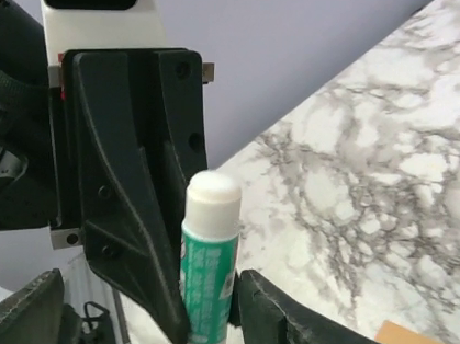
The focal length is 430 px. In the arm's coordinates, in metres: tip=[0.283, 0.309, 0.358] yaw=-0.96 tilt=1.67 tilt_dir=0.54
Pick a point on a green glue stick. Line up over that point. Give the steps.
Green glue stick: at (213, 195)
Spot straight below the gripper: (172, 299)
Gap right in the image ≈ 0.035 m
Gap up in the image ≈ 0.005 m
Image right, in the arm's axes = (cos(yaw), sin(yaw)) = (cos(-0.96), sin(-0.96)) = (0.574, -0.819)
Image up, in the arm's axes = (-sin(yaw), cos(yaw)) = (0.819, 0.574)
Move = gap right × image right + gap up × image up = 0.035 × (0.574, -0.819) + 0.005 × (0.819, 0.574) = (0.024, -0.026) m
New position = tip + move = (0.283, 0.309) + (0.024, -0.026) = (0.307, 0.283) m
Length of the move = √(0.024² + (-0.026)²) = 0.035 m
Already lined up (within 0.02 m)? 0.035 ≥ 0.02, so no
